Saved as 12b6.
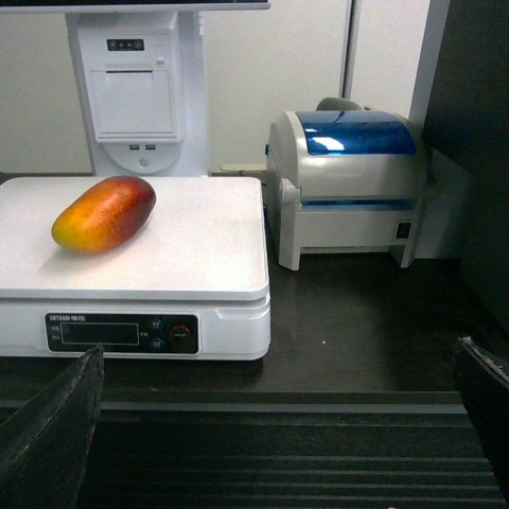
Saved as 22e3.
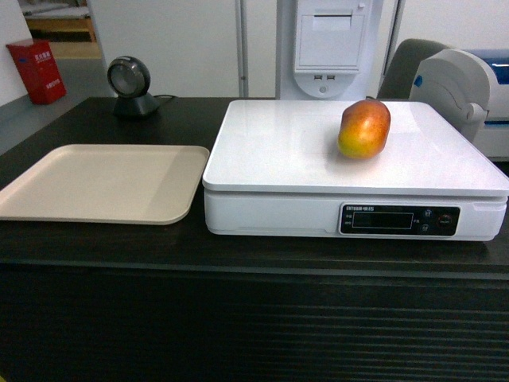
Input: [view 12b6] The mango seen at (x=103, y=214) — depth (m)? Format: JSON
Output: {"result_m": 0.389}
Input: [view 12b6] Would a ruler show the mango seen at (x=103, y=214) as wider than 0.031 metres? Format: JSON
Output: {"result": true}
